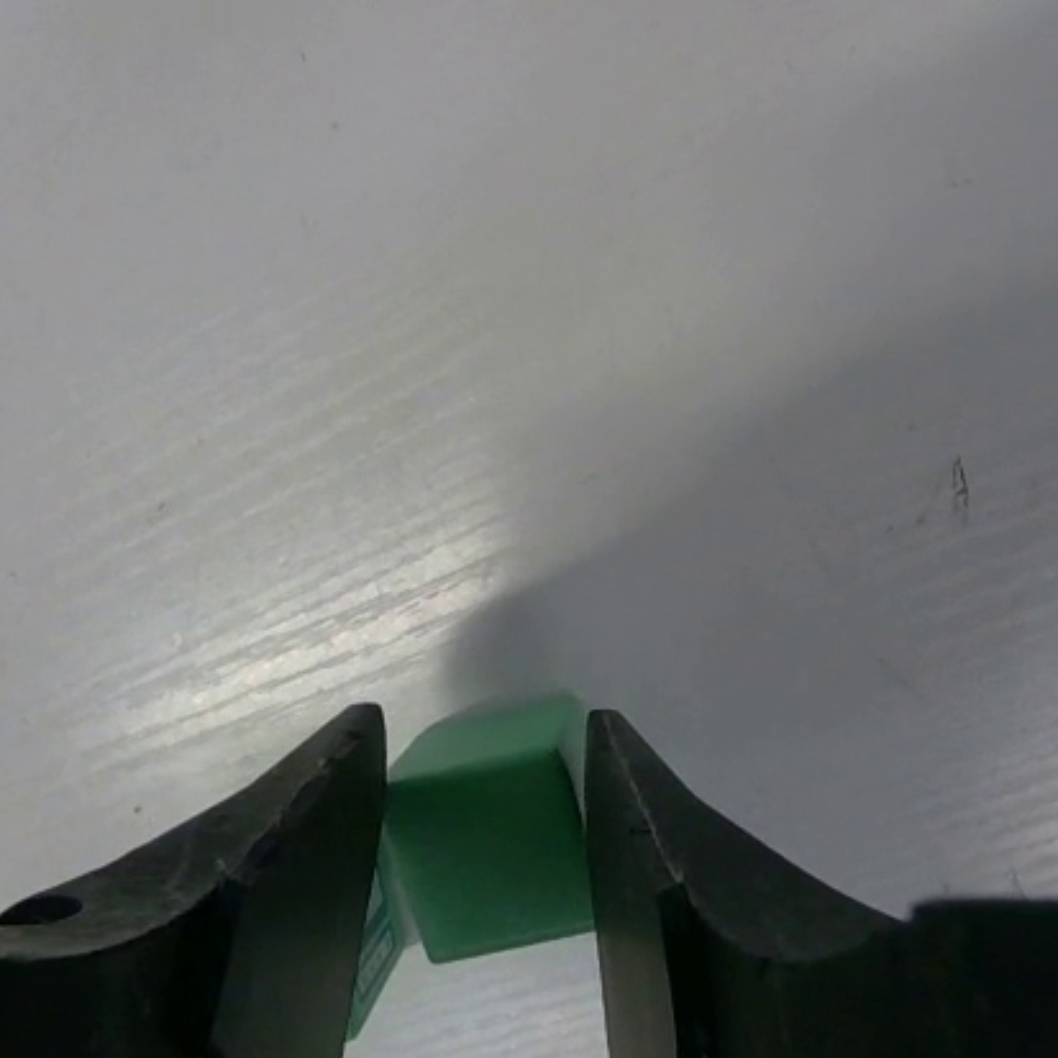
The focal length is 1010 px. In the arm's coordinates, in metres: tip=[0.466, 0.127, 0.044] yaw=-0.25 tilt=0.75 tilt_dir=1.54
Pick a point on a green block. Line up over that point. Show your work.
Green block: at (482, 828)
Going straight down, the gripper lands at: (501, 710)
Error right in the image ≈ 0.000 m
Error up in the image ≈ -0.016 m
Image right, in the arm's axes = (cos(yaw), sin(yaw)) = (cos(-0.25), sin(-0.25)) = (0.969, -0.247)
Image up, in the arm's axes = (-sin(yaw), cos(yaw)) = (0.247, 0.969)
Move = error right * image right + error up * image up = 0.000 * (0.969, -0.247) + (-0.016) * (0.247, 0.969) = (-0.004, -0.016) m
Target = tip + move = (0.466, 0.127) + (-0.004, -0.016) = (0.462, 0.111) m
Length of the move = sqrt((-0.004)^2 + (-0.016)^2) = 0.016 m
Lined up before the move (within 0.02 m)? 0.016 < 0.02, so yes
